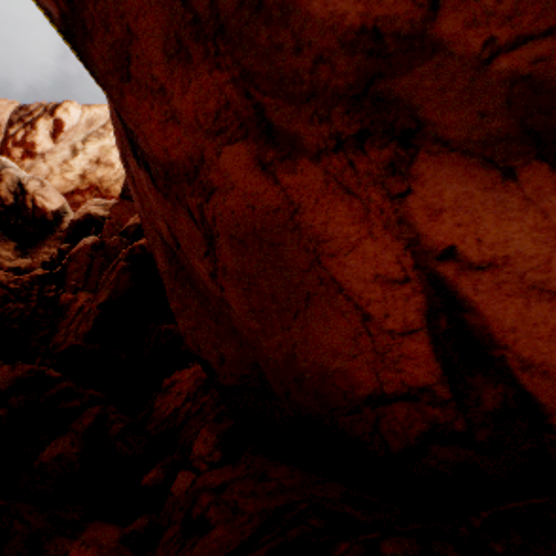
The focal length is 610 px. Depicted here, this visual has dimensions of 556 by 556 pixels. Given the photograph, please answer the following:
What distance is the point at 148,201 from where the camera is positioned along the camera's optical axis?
11.3 metres

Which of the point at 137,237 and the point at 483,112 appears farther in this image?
the point at 137,237

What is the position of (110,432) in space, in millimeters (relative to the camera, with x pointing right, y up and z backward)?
(-4859, -4403, -16816)

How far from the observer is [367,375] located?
8.50 m

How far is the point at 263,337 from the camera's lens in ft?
31.8

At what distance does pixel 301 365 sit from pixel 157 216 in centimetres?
408

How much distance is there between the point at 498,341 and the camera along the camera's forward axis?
276 inches

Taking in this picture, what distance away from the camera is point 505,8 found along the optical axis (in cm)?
485

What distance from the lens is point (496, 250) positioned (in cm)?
646

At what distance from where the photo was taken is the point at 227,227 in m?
8.77

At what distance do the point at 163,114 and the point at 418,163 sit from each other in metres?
3.34

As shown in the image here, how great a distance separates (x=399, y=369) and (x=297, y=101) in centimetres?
364

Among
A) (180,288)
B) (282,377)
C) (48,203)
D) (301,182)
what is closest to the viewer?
(301,182)

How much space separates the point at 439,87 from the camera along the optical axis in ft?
18.1

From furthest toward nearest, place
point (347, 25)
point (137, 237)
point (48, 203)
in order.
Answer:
point (48, 203), point (137, 237), point (347, 25)

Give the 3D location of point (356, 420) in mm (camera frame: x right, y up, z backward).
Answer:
(1060, -2064, -9085)

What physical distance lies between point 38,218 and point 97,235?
22.7 ft

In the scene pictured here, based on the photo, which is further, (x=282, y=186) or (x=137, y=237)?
(x=137, y=237)

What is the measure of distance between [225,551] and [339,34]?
6.08 m

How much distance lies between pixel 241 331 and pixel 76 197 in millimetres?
32991

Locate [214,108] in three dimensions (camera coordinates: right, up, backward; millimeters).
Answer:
(-802, 2041, -7221)

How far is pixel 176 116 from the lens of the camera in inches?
301

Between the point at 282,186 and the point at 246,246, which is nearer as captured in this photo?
the point at 282,186
